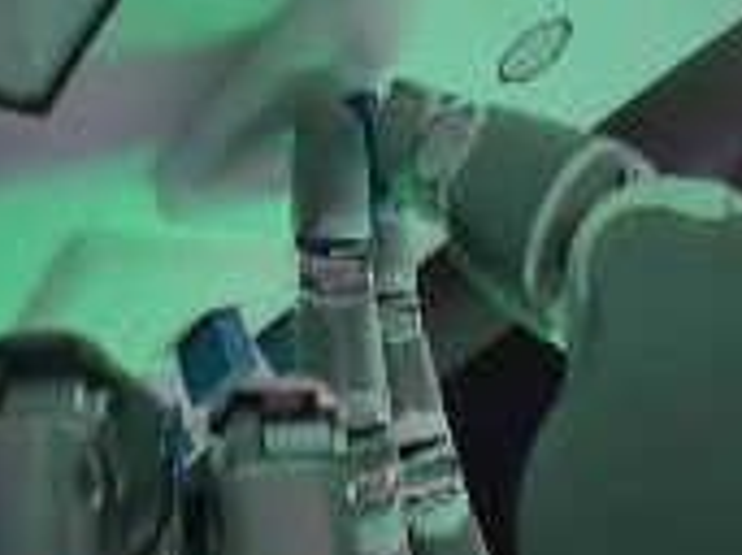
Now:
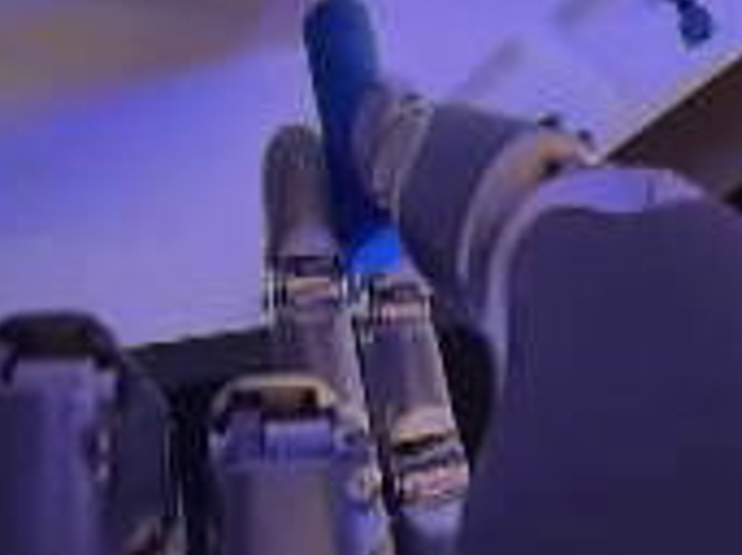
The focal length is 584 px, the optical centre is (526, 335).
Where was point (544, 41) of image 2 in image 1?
[142, 232]
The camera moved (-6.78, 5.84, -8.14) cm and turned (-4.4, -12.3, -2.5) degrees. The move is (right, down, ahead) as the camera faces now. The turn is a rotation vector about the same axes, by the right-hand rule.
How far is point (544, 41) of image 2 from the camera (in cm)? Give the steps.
Match in image 1: (142, 232)
Lens distortion: too large to triangulate
Estimated depth ≈ 21.3 cm
